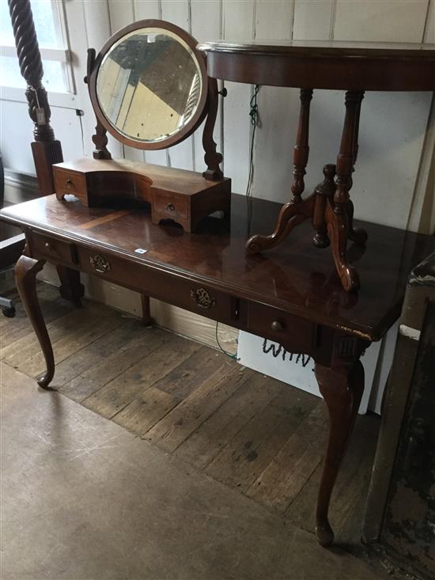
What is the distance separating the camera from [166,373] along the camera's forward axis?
214 cm

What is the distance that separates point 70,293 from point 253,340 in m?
1.07

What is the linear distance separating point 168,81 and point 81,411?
48.1 inches

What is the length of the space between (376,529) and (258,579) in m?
0.35

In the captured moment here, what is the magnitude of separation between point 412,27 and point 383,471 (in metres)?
1.18

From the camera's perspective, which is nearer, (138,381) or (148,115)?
(148,115)

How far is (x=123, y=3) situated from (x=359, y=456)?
1827mm

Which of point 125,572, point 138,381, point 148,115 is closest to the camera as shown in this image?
point 125,572

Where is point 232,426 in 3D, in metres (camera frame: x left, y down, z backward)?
(-0.06, 0.50, -1.87)

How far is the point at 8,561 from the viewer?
1.41m

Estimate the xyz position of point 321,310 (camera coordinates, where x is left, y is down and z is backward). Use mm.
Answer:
(-231, 46, -1129)

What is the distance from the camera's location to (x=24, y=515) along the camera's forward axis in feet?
5.05

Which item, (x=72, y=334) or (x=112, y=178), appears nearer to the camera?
(x=112, y=178)

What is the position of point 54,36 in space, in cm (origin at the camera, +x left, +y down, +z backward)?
(70, -109, -218)

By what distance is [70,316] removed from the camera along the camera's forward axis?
2559 millimetres

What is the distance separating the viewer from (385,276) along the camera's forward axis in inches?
50.3

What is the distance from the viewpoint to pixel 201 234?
4.99 feet

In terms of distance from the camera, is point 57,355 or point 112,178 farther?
point 57,355

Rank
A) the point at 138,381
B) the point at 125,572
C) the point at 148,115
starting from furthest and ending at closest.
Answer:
1. the point at 138,381
2. the point at 148,115
3. the point at 125,572

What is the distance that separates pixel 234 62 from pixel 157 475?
1.26 m

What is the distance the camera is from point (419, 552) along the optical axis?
1321mm

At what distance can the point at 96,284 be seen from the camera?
8.59 feet

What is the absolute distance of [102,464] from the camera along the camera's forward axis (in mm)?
1714
